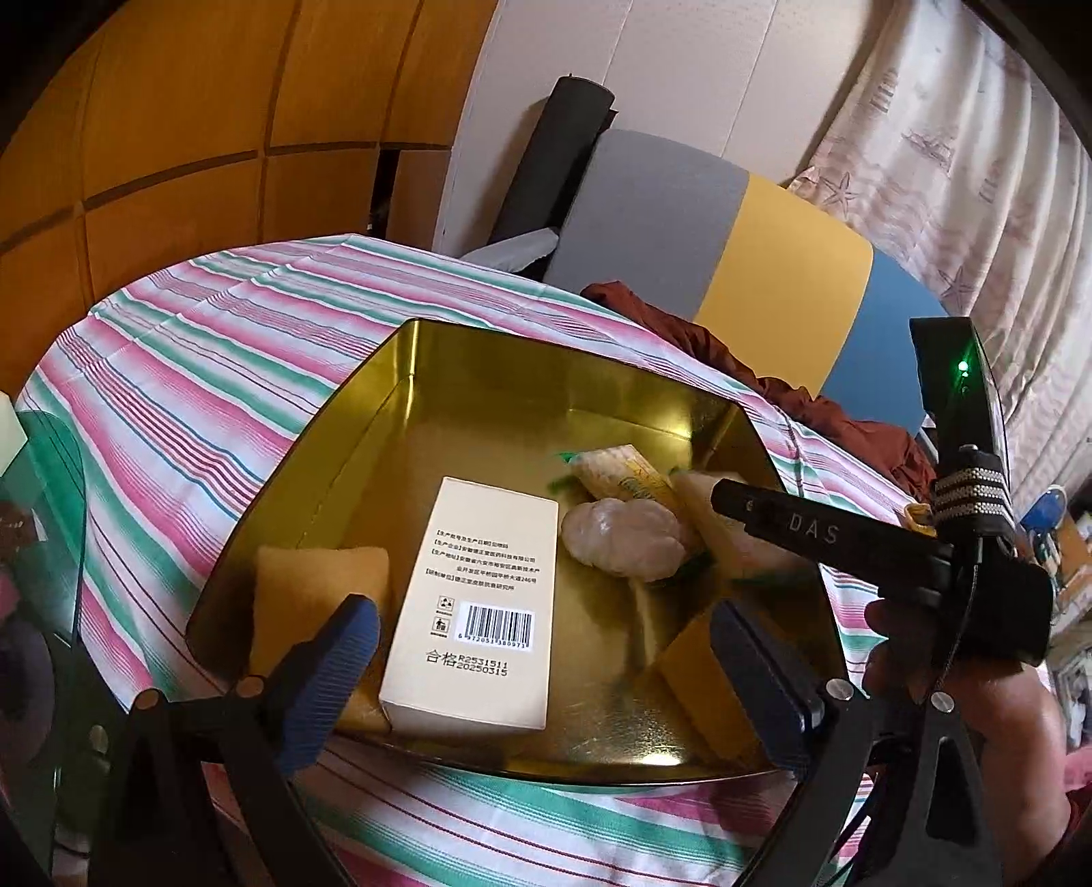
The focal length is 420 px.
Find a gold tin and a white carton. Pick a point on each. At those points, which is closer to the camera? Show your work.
Gold tin: at (519, 355), depth: about 30.9 cm
White carton: at (478, 600), depth: about 13.4 cm
Compare the depths: 13.4 < 30.9
Closer: white carton
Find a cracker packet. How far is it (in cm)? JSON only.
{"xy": [621, 474], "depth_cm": 25.1}
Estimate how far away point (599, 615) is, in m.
0.206
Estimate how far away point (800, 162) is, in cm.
76.5
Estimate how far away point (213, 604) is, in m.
0.112
